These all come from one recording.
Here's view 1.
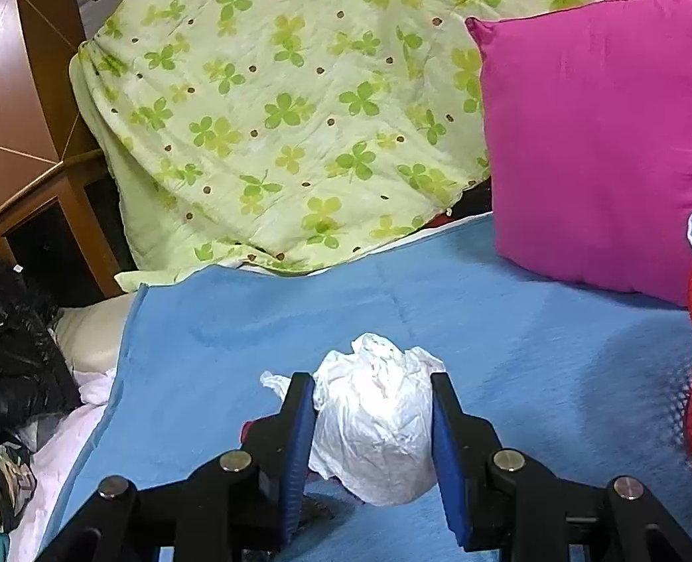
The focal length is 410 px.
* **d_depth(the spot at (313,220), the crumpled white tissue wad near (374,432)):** 82.5 centimetres.
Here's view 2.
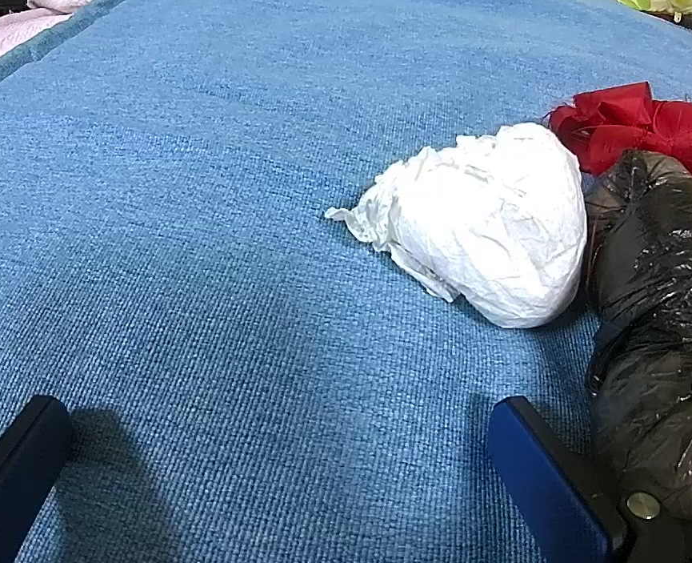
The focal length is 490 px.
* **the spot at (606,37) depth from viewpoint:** 31.6 centimetres.
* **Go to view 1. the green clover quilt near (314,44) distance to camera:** 92.8 centimetres.
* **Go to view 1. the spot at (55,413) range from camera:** 61.3 centimetres.
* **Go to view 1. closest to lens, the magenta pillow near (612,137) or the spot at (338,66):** The magenta pillow near (612,137).
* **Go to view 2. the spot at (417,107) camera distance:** 20.5 centimetres.
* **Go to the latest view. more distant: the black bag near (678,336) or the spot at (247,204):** The spot at (247,204).
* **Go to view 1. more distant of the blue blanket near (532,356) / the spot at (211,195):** The spot at (211,195).
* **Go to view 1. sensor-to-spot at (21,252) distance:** 92.5 centimetres.
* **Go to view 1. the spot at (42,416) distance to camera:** 58.7 centimetres.
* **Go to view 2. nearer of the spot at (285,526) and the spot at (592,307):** The spot at (285,526).
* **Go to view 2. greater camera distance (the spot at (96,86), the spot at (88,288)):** The spot at (96,86).
